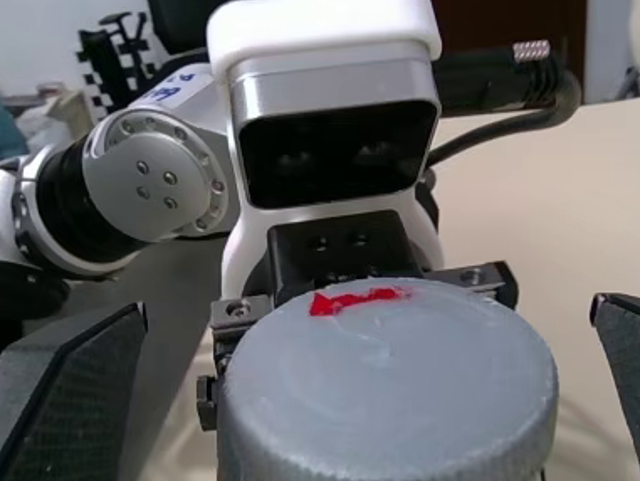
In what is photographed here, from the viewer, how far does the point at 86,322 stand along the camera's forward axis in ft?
0.278

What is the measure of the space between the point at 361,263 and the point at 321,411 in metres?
0.077

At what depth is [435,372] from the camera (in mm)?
87

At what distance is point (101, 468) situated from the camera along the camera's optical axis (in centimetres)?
8.1

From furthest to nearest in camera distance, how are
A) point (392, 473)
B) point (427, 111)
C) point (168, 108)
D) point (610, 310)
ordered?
point (168, 108)
point (427, 111)
point (610, 310)
point (392, 473)

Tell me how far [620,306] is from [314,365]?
0.045 metres

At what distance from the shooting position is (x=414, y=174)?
155 millimetres

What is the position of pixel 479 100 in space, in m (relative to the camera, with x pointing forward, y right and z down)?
(0.168, 0.040, -0.035)

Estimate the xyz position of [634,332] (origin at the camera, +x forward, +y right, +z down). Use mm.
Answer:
(91, 43, 13)

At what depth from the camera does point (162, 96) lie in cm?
25.9

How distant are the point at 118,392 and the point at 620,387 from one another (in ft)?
0.231

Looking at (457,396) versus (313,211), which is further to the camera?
(313,211)

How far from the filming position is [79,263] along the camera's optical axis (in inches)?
12.23

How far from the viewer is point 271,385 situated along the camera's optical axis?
0.289 feet

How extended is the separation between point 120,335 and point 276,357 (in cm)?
2.2

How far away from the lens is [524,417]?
0.081 m

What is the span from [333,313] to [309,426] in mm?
26

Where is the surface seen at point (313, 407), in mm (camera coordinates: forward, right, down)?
(83, -1, 21)

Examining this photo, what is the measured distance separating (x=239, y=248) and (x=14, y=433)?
4.75 inches

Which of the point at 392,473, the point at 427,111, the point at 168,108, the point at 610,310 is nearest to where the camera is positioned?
the point at 392,473

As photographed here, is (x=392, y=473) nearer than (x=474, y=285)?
Yes

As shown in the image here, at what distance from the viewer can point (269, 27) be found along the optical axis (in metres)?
0.127

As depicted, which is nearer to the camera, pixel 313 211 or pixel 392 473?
pixel 392 473
